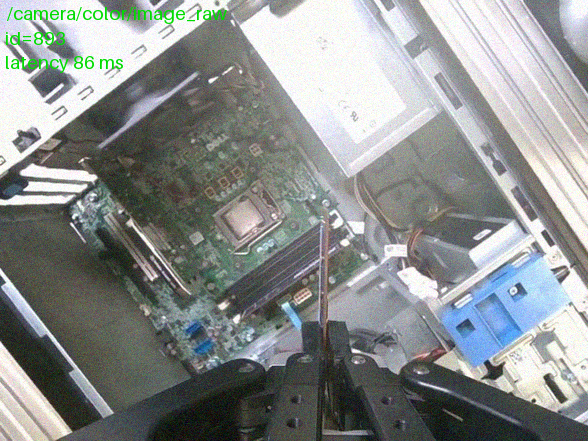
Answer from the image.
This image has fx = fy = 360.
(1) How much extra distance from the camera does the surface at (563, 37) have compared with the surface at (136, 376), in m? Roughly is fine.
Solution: About 0.05 meters.
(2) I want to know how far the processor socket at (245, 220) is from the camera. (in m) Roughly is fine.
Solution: About 0.39 meters.
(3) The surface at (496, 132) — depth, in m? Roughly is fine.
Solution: About 0.24 meters.
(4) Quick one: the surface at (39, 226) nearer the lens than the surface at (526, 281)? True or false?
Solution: False.
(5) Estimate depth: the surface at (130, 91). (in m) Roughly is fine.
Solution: About 0.25 meters.
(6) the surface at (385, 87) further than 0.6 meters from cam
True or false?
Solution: False.
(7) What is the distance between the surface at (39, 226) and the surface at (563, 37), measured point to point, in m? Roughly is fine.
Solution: About 0.57 meters.
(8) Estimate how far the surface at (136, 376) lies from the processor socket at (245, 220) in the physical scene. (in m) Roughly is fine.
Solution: About 0.18 meters.
